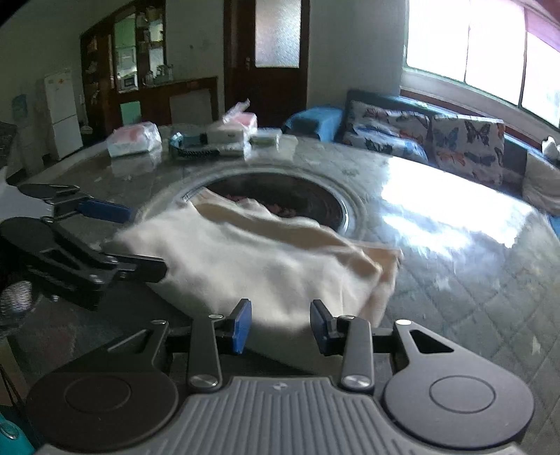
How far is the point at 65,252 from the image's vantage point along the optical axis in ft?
0.376

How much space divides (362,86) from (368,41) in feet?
1.369

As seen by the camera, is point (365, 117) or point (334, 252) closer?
point (334, 252)

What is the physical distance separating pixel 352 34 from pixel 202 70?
1529mm

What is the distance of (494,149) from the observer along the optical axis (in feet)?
4.303

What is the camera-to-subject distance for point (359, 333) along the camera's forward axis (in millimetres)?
83

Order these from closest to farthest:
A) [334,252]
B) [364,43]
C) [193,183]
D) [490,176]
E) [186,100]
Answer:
[334,252], [193,183], [490,176], [364,43], [186,100]

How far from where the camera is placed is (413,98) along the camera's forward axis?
1839 mm

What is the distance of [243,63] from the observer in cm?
220.4

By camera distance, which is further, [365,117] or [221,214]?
[365,117]

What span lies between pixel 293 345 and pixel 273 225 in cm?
14.4

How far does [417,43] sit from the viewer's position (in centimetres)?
178.0

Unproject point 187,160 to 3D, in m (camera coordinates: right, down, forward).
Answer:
(-0.189, -0.167, 0.489)

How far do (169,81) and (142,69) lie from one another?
0.984 meters

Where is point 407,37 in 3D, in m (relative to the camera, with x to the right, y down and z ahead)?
(1.294, -2.075, 1.762)

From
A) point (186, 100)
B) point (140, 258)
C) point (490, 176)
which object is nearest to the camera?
point (140, 258)

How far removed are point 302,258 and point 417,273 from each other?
5.04 inches

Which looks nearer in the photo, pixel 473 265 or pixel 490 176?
pixel 473 265

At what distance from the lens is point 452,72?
5.853 ft

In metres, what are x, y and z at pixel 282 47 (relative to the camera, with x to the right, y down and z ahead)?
(0.023, -1.938, 2.051)

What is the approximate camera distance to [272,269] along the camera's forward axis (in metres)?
0.226

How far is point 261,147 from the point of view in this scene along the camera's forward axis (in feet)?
1.797

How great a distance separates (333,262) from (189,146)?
1.488 feet
